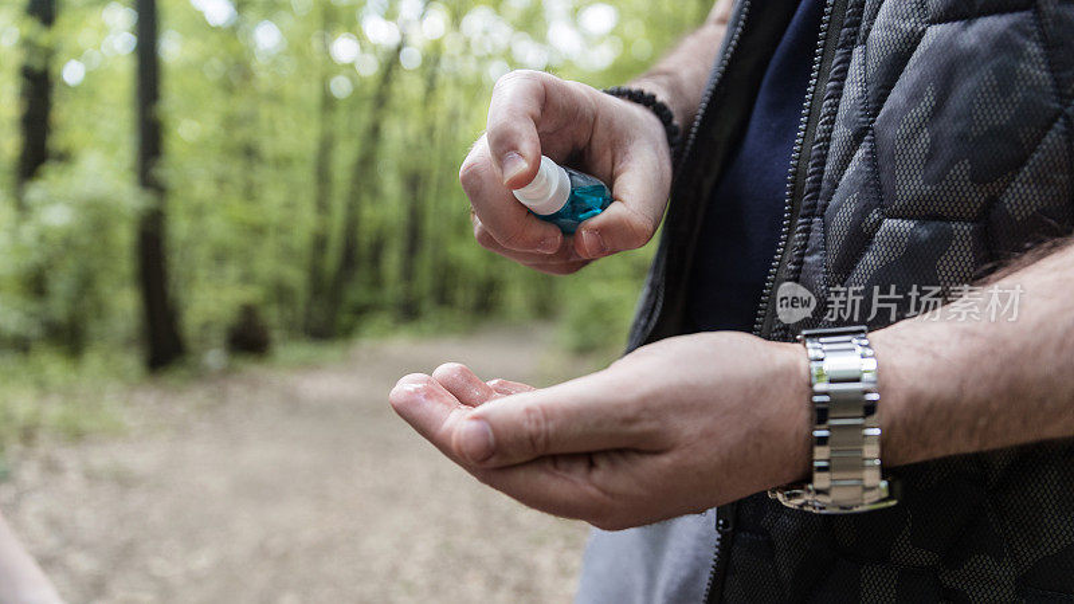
1. Would a ruler show the silver wristwatch at (842, 427) as wider than 5.3 cm? Reply YES or NO.
NO
2. How wide is the black beaded bracelet at (657, 110) from the gripper's point of view in cm?
around 0.7 cm
3. Please estimate the real-world length of the silver wristwatch at (842, 427), taking its longest visible dimension. Use cm.
around 5.9 cm
4. Grasp planning: width of the hand sanitizer bottle at (564, 196) in cm?
around 2.9 cm
5. Who is nearer to the camera, the black beaded bracelet at (657, 110) or the silver wristwatch at (842, 427)?
the silver wristwatch
